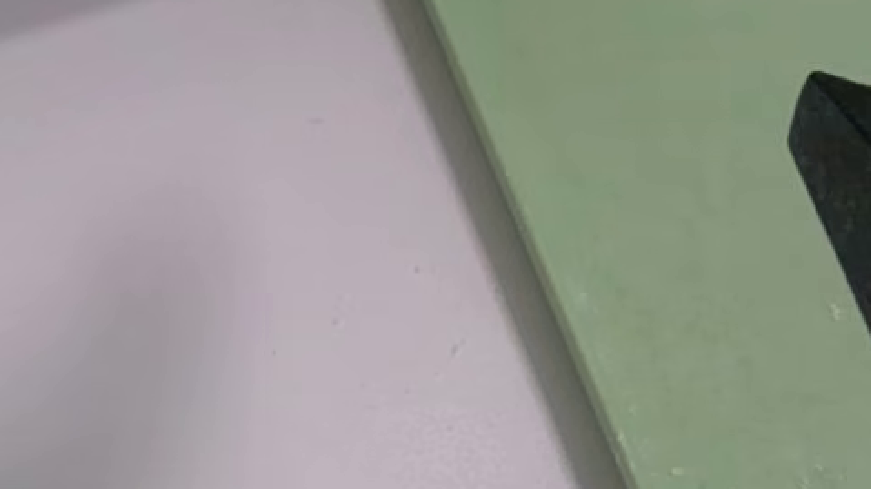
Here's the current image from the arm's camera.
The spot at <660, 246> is zero inches above the table.
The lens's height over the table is ten inches.
